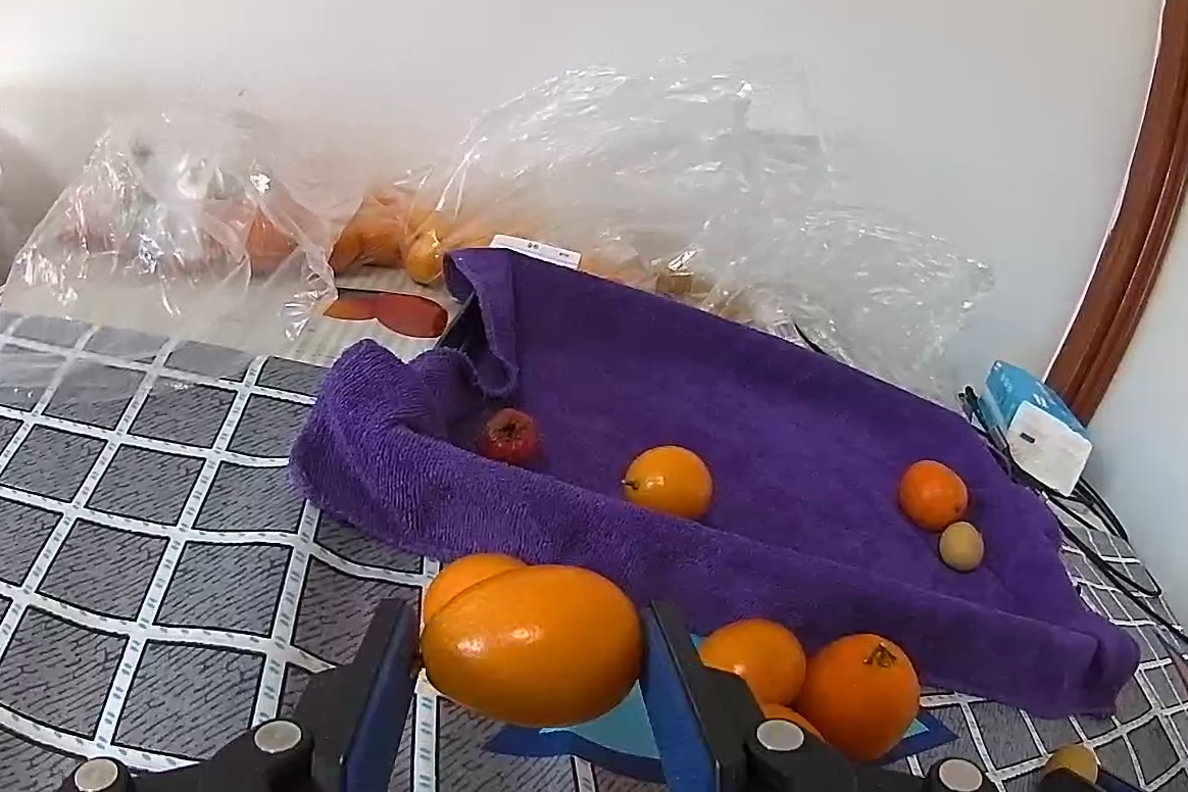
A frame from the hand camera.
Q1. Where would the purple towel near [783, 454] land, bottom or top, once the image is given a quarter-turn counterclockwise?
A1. Top.

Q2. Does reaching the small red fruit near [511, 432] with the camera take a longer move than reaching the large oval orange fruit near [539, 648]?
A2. Yes.

